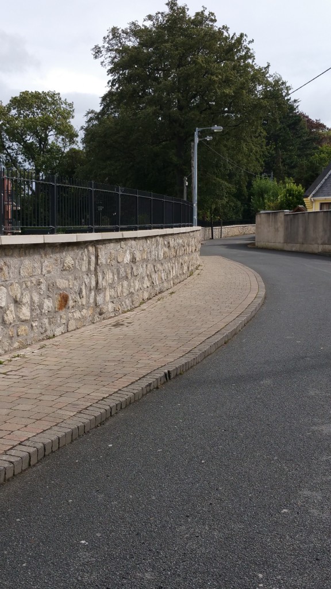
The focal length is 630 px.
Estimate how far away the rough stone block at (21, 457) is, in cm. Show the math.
Endpoints: (9, 450), (28, 468)
Physical size: about 16.9 cm
Size in pixels = sqrt((28 - 9)^2 + (468 - 450)^2) = 26 px
Distance from the camera = focal length * physical size / size in pixels = 630 * 16.9 / 26 = 409.5 cm
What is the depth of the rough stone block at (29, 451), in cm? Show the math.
Endpoints: (19, 445), (36, 463)
Physical size: about 17.0 cm
Size in pixels = sqrt((36 - 19)^2 + (463 - 445)^2) = 25 px
Distance from the camera = focal length * physical size / size in pixels = 630 * 17.0 / 25 = 428.4 cm
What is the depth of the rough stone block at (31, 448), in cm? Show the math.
Endpoints: (25, 441), (43, 457)
Physical size: about 16.8 cm
Size in pixels = sqrt((43 - 25)^2 + (457 - 441)^2) = 24 px
Distance from the camera = focal length * physical size / size in pixels = 630 * 16.8 / 24 = 441.0 cm
